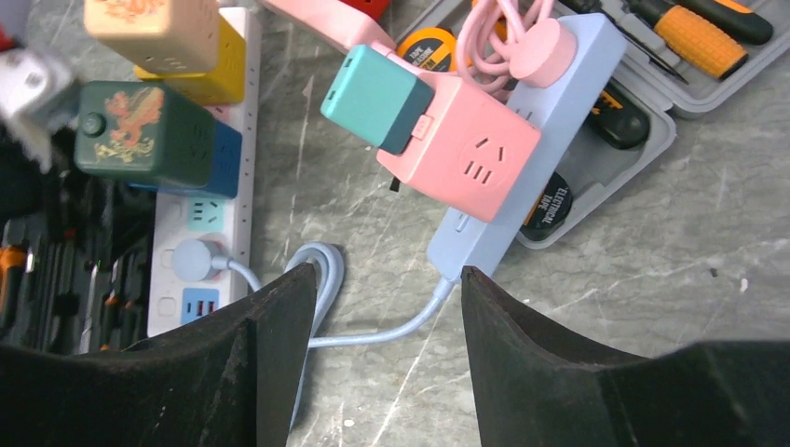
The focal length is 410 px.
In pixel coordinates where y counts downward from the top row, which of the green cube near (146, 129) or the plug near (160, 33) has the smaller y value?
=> the plug
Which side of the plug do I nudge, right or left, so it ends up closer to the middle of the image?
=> left
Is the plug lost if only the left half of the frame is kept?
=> no
